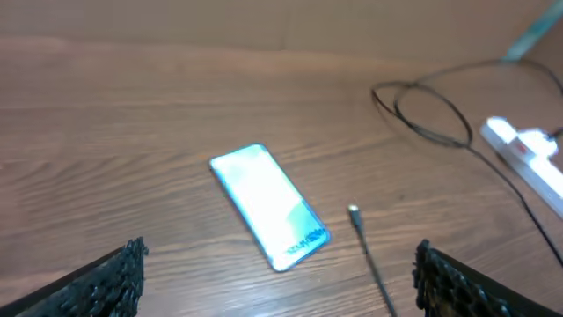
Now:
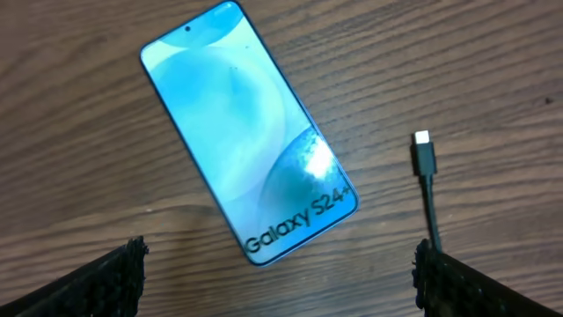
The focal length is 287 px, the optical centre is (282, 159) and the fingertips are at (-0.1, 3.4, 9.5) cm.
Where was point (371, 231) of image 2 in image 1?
[338, 254]
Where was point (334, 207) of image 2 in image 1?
[319, 238]
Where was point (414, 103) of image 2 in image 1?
[345, 195]
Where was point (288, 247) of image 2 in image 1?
[296, 260]
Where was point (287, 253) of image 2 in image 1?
[295, 264]
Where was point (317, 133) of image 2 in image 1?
[305, 203]
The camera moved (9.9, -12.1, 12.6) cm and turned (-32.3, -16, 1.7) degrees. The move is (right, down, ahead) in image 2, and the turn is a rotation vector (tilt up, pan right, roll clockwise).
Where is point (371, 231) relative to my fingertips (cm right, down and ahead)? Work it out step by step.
In image 1: (338, 254)
Lens distortion: small
Corrected for the turn = (338, 254) rotated by (32.3, 16, -1.7) degrees = (429, 84)
Shift in y = 84 - 231 = -147 px
Pixels from centre = 84 - 159 = -75 px
Depth = (focal length * move down - pixels from centre * move ahead) / shift = (287 * (-12.1) - (-75) * 12.6) / (-147) = (-3472.7 - (-945)) / (-147) = -2527.7 / (-147) = 17.2 cm
Right of the camera = (x - centre x) * depth / focal length = (371 - 282) * 17.2 / 287 = 5.3 cm
Down from the camera = (y - centre y) * depth / focal length = (231 - 159) * 17.2 / 287 = 4.3 cm
Offset = (right, down, depth) - fingertips = (5.3, 4.3, 17.2) - (-0.1, 3.4, 9.5) = (5.4, 0.9, 7.7) cm
Between the fingers? no
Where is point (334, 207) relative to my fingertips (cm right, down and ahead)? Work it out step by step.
In image 1: (319, 238)
Lens distortion: small
Corrected for the turn = (319, 238) rotated by (32.3, 16, -1.7) degrees = (409, 68)
Shift in y = 68 - 207 = -139 px
Pixels from centre = 68 - 159 = -91 px
Depth = (focal length * move down - pixels from centre * move ahead) / shift = (287 * (-12.1) - (-91) * 12.6) / (-139) = (-3472.7 - (-1146.6)) / (-139) = -2326.1 / (-139) = 16.7 cm
Right of the camera = (x - centre x) * depth / focal length = (334 - 282) * 16.7 / 287 = 3.0 cm
Down from the camera = (y - centre y) * depth / focal length = (207 - 159) * 16.7 / 287 = 2.8 cm
Offset = (right, down, depth) - fingertips = (3.0, 2.8, 16.7) - (-0.1, 3.4, 9.5) = (3.1, -0.6, 7.2) cm
Between the fingers? no
